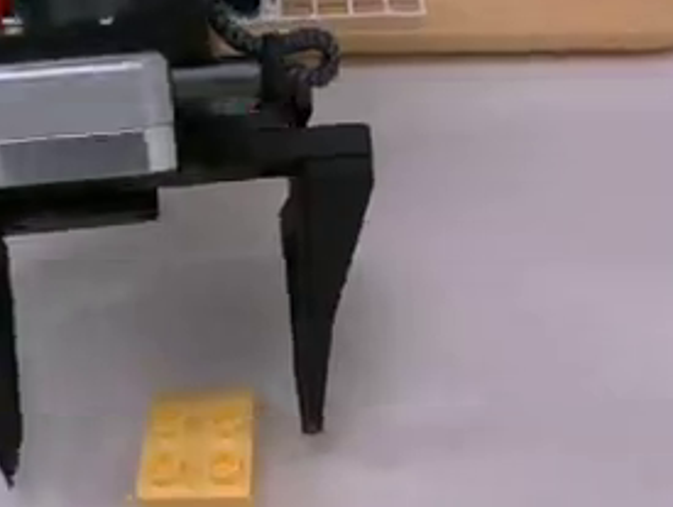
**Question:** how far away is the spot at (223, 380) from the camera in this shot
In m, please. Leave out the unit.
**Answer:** 0.312

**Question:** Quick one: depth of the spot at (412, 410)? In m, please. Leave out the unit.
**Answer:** 0.303

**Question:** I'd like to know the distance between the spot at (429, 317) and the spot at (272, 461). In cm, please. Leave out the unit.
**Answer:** 7.9

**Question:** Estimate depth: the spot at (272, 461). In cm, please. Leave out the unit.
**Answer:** 28.8

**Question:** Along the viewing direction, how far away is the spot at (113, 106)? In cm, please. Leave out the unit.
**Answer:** 19.7

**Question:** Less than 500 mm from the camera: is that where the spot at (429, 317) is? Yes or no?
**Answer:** yes

